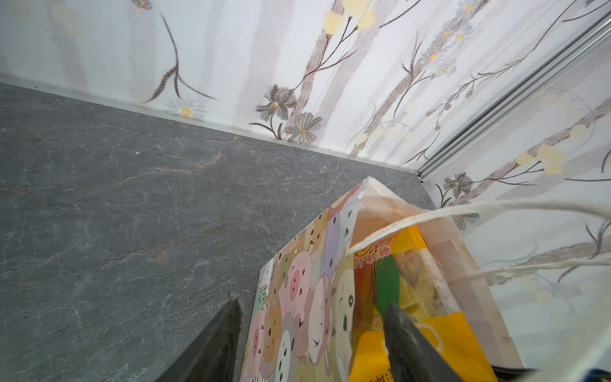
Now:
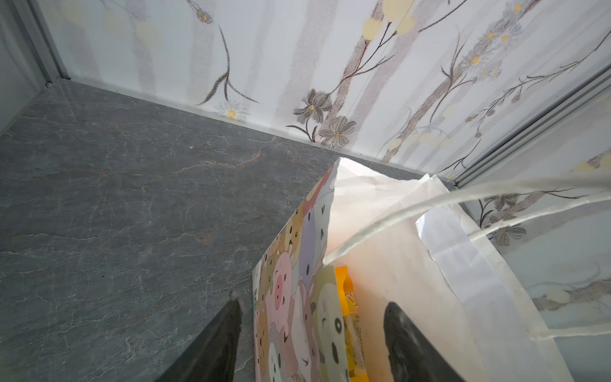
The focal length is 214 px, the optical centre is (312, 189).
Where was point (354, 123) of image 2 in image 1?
[320, 119]
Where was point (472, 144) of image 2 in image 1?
[432, 136]
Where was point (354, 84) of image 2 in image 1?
[317, 80]
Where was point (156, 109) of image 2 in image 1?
[90, 108]
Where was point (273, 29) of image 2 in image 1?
[225, 19]
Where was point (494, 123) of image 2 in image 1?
[450, 116]
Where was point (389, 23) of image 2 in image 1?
[350, 17]
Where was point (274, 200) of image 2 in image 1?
[238, 205]
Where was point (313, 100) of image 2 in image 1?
[276, 96]
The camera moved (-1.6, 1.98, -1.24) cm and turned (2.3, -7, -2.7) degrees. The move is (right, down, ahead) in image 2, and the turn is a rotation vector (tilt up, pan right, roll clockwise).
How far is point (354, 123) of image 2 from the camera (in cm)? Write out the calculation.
In image 1: (320, 119)
Lens distortion: small
With the camera's turn undone = (320, 119) rotated by (-2.3, 7, 2.7) degrees = (349, 129)
Shift in y = 129 - 123 = 6 px, too small to triangulate
Depth ~ 60.3 cm
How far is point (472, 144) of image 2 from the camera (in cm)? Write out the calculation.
In image 1: (432, 136)
Lens distortion: small
With the camera's turn undone = (432, 136) rotated by (-2.3, 7, 2.7) degrees = (470, 148)
Shift in y = 148 - 144 = 4 px, too small to triangulate
Depth ~ 74.1 cm
